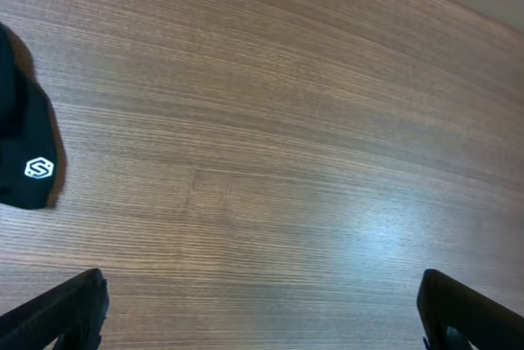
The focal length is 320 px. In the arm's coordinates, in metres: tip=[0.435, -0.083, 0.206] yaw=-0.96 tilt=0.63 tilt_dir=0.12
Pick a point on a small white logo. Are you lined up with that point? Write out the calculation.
Small white logo: pixel (40, 170)
Going straight down, the gripper lands at: (187, 227)
Error right in the image ≈ -0.117 m
Error up in the image ≈ 0.048 m
Image right, in the arm's axes = (cos(yaw), sin(yaw)) = (cos(-0.96), sin(-0.96)) = (0.574, -0.819)
Image up, in the arm's axes = (-sin(yaw), cos(yaw)) = (0.819, 0.574)
Move = error right × image right + error up × image up = -0.117 × (0.574, -0.819) + 0.048 × (0.819, 0.574) = (-0.028, 0.123) m
Target = tip + move = (0.435, -0.083) + (-0.028, 0.123) = (0.407, 0.040) m
Length of the move = √((-0.028)² + 0.123²) = 0.126 m
Lined up (within 0.02 m)? 0.126 ≥ 0.02, so no
